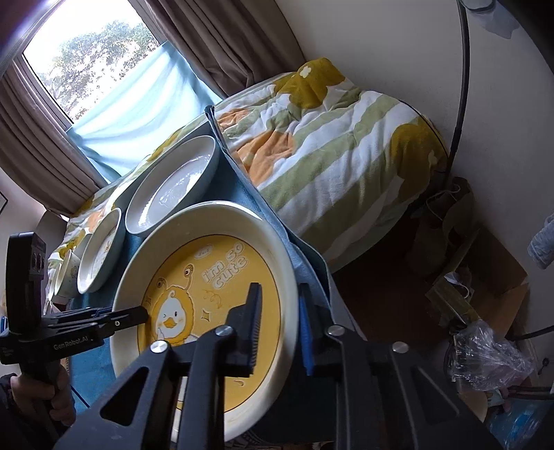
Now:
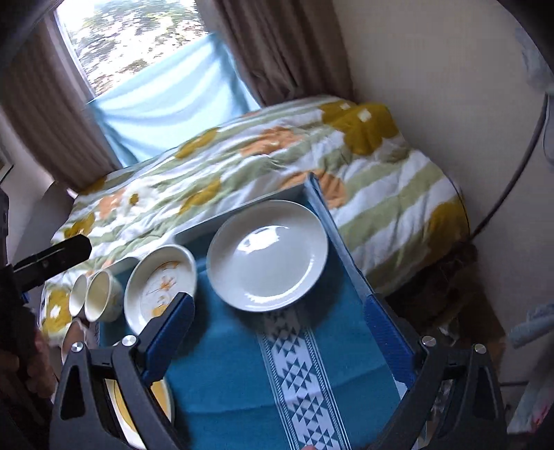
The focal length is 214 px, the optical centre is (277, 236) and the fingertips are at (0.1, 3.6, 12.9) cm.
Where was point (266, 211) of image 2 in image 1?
[179, 153]
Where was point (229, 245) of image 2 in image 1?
[149, 194]
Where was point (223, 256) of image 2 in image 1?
[143, 204]
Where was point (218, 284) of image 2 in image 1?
[131, 223]
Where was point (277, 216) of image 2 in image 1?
[189, 155]
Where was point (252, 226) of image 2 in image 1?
[169, 171]
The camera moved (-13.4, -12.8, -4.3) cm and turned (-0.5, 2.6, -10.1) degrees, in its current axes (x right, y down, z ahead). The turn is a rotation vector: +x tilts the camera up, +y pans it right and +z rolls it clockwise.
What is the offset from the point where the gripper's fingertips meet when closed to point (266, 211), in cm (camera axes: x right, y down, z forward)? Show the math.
Same point in image 1: (179, 153)
Lens distortion: too large to triangulate
Estimated depth: about 34.6 cm
Right of the camera = (x - centre x) * depth / focal length = (266 - 277) * 34.6 / 214 = -1.8 cm
Down from the camera = (y - centre y) * depth / focal length = (211 - 236) * 34.6 / 214 = -4.0 cm
Offset = (right, down, depth) - fingertips = (-1.8, -4.0, 34.6) - (0.1, 3.6, 12.9) = (-1.9, -7.6, 21.7) cm
Would closing now pinch that exact spot? no
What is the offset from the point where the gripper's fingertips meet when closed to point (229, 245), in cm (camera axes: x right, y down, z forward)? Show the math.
Same point in image 1: (149, 194)
Lens distortion: too large to triangulate
Estimated depth: about 33.9 cm
Right of the camera: about -7.8 cm
Down from the camera: about 1.5 cm
Offset = (right, down, depth) - fingertips = (-7.8, 1.5, 33.9) - (0.1, 3.6, 12.9) = (-7.9, -2.1, 21.0) cm
Would closing now pinch that exact spot? no
